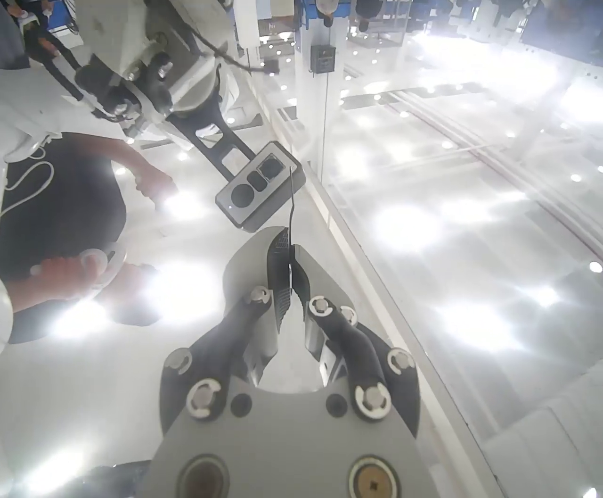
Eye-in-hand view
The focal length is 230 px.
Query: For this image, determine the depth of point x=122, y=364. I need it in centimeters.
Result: roughly 275.9 cm
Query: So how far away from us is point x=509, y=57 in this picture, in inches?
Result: roughly 158.6 in
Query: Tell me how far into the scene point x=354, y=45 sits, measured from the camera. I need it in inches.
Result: roughly 215.9 in
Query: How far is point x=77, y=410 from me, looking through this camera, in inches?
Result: roughly 97.0 in
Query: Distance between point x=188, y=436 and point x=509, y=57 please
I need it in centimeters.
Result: roughly 717.4 cm
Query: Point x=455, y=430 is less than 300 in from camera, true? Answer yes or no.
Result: yes
